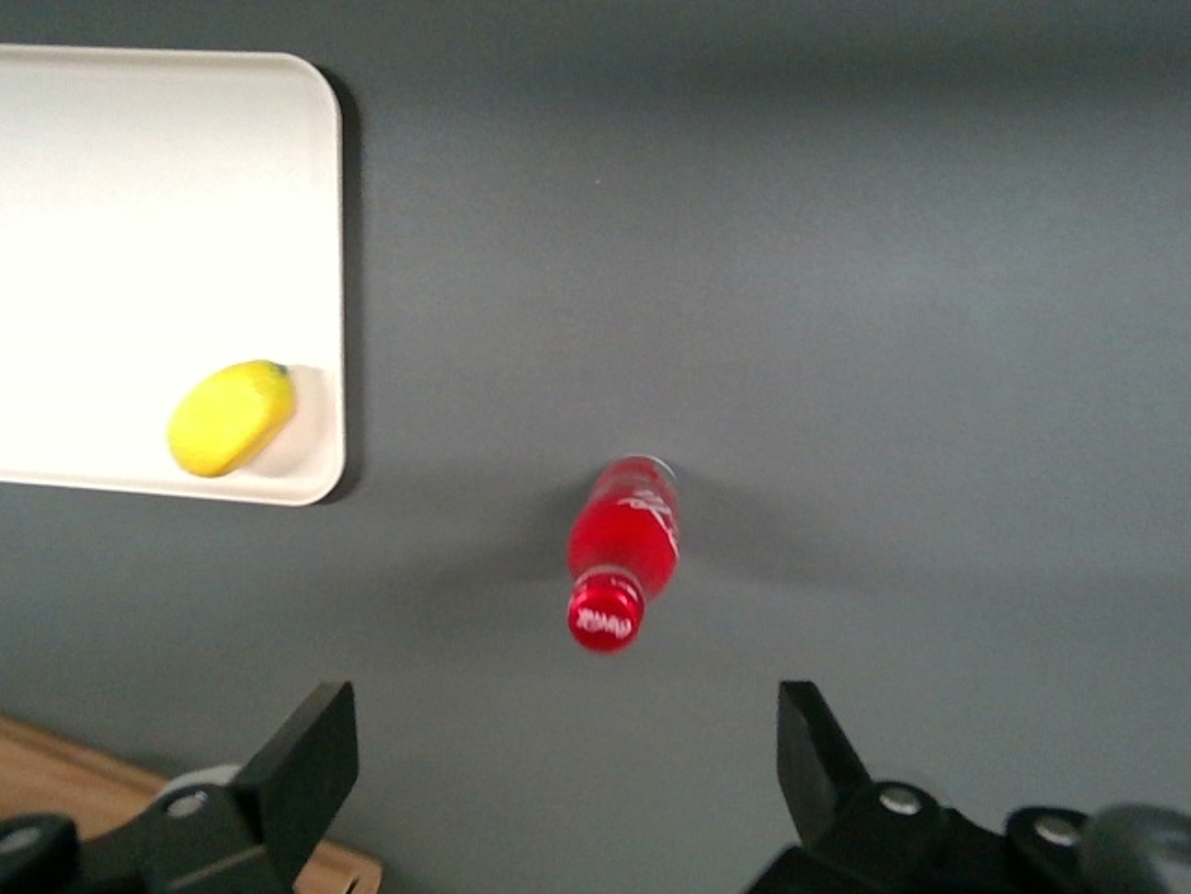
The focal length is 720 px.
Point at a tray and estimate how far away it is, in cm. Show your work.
Pixel: (172, 215)
Opposite edges: (172, 51), (172, 494)
Apparent span = 494 - 51 = 443 px
Actual span: about 27.2 cm
Depth = focal length * actual span / apparent span = 720 * 27.2 / 443 = 44.2 cm
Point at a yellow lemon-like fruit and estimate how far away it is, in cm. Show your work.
Pixel: (242, 405)
Opposite edges: (180, 466), (280, 365)
Apparent span = sqrt((280 - 180)^2 + (466 - 365)^2) = 142 px
Actual span: about 8.2 cm
Depth = focal length * actual span / apparent span = 720 * 8.2 / 142 = 41.6 cm
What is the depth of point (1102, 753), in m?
0.448
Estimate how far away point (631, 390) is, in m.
0.433
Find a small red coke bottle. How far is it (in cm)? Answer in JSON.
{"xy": [622, 548], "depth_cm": 30.2}
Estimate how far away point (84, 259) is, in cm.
44.8
